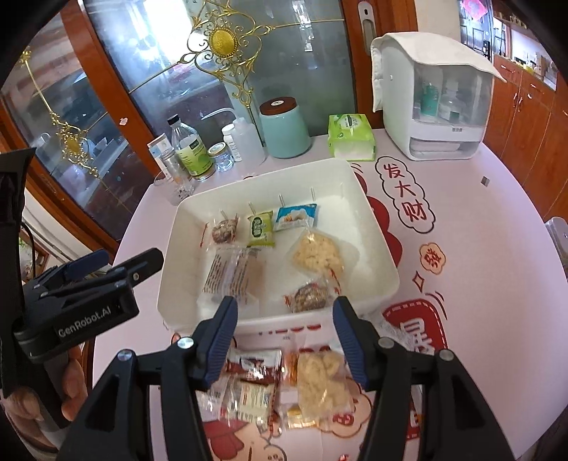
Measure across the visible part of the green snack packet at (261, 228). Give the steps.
Real size ≈ 4.3 cm
Endpoints: (249, 229), (272, 228)
Size in pixels = √((272 − 249)² + (229 − 228)²) = 23 px
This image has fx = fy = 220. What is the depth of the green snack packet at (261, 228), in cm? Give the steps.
Depth = focal length × real size ÷ size in pixels = 220 × 4.3 ÷ 23 = 41.1 cm
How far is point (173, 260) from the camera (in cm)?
32.2
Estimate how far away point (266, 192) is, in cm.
38.5
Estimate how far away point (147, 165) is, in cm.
57.7
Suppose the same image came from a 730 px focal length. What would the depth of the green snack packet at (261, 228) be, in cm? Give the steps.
Depth = focal length × real size ÷ size in pixels = 730 × 4.3 ÷ 23 = 136.5 cm
